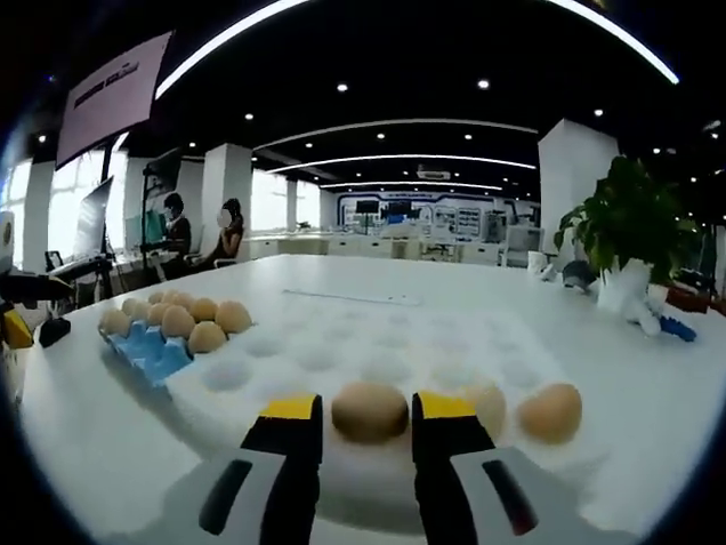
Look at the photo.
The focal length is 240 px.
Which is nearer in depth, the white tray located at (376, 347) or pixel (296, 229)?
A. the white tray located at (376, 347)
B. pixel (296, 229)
A. the white tray located at (376, 347)
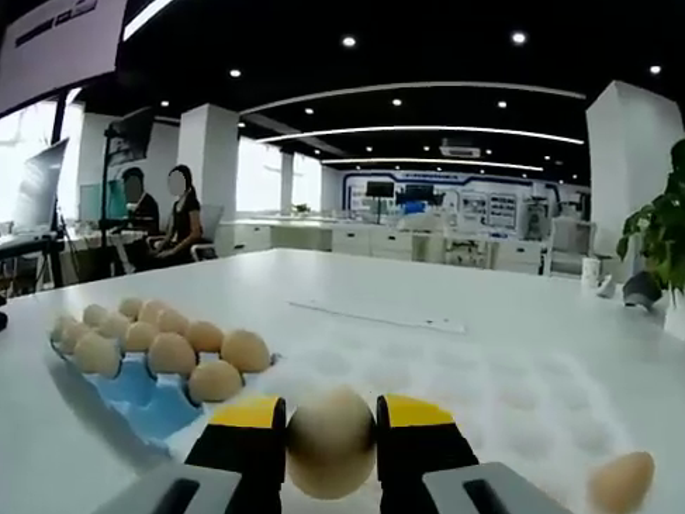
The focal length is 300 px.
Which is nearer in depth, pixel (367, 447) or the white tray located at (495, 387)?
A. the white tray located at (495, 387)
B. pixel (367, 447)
B. pixel (367, 447)
